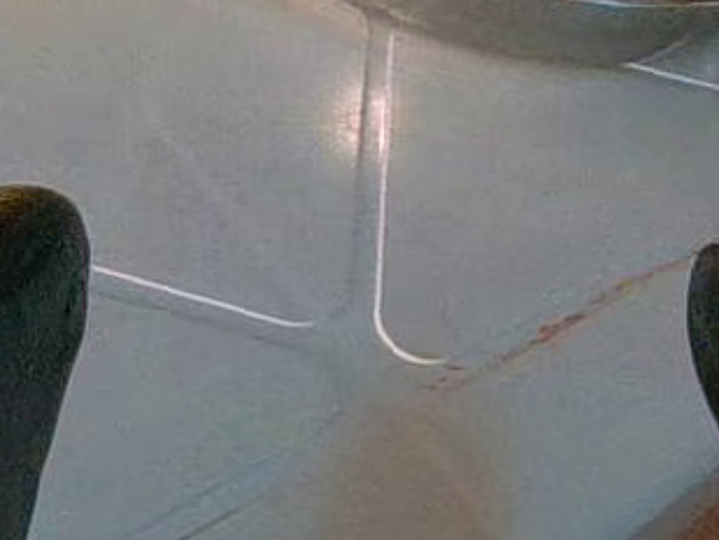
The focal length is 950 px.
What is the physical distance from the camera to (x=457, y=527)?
0.133 m

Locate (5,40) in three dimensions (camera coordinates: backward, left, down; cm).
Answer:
(-19.7, 7.6, -4.9)

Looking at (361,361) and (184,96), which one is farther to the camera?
(184,96)

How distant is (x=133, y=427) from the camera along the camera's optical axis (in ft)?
0.446

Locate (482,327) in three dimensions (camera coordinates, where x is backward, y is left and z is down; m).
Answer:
(-0.160, -0.020, 0.009)

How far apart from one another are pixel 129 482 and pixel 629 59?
15.3 centimetres

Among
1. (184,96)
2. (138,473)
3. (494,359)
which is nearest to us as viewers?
(138,473)

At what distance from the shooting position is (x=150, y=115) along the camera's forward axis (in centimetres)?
18.7

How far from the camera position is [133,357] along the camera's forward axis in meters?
0.144

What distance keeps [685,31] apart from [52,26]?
14.3 centimetres

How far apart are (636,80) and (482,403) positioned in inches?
4.28

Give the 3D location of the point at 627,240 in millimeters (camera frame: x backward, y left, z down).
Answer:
(-181, -51, -6)

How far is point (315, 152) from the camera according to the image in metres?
0.186

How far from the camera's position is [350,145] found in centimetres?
18.9

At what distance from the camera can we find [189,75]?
19.8 cm

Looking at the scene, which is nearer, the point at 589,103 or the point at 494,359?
the point at 494,359

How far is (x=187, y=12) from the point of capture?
0.215 meters

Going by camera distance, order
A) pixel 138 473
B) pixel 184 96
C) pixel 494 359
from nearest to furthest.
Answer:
pixel 138 473 → pixel 494 359 → pixel 184 96

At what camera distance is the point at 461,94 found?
8.16 inches

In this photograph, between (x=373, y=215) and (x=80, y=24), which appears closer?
(x=373, y=215)

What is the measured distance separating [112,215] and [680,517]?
4.09 inches

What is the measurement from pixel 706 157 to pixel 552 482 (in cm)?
9.7
